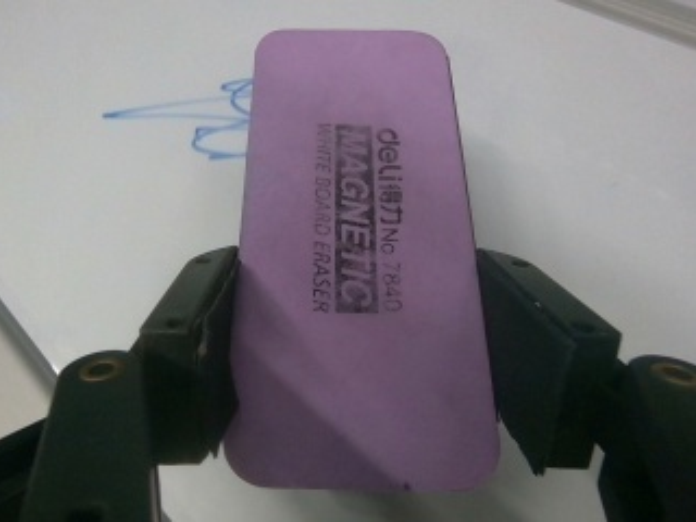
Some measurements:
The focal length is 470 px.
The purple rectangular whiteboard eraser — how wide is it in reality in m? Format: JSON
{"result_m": 0.046}
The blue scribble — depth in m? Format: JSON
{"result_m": 0.188}
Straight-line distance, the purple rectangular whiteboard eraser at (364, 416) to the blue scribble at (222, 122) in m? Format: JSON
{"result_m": 0.140}
